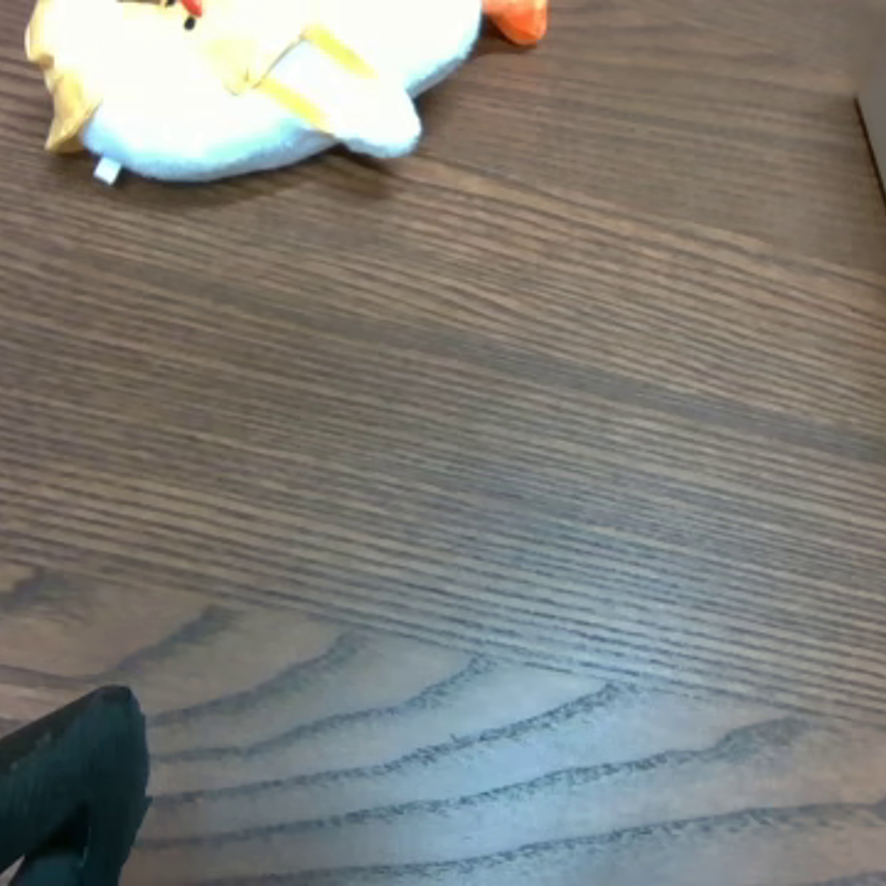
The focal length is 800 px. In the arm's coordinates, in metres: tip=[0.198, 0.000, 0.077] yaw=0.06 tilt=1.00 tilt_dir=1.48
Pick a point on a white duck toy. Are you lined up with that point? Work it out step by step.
White duck toy: at (205, 87)
Going straight down, the gripper lands at: (441, 805)
Error right in the picture: about -0.079 m
Error up in the picture: about 0.171 m
Picture right, in the arm's axes = (cos(yaw), sin(yaw)) = (cos(0.06), sin(0.06)) = (0.998, 0.060)
Picture up, in the arm's axes = (-sin(yaw), cos(yaw)) = (-0.060, 0.998)
Move = error right * picture right + error up * picture up = -0.079 * (0.998, 0.060) + 0.171 * (-0.060, 0.998) = (-0.089, 0.166) m
Goal = tip + move = (0.198, 0.000) + (-0.089, 0.166) = (0.109, 0.166) m
Length of the move = sqrt((-0.089)^2 + 0.166^2) = 0.188 m
Lined up (within 0.02 m)? 0.188 >= 0.02, so no
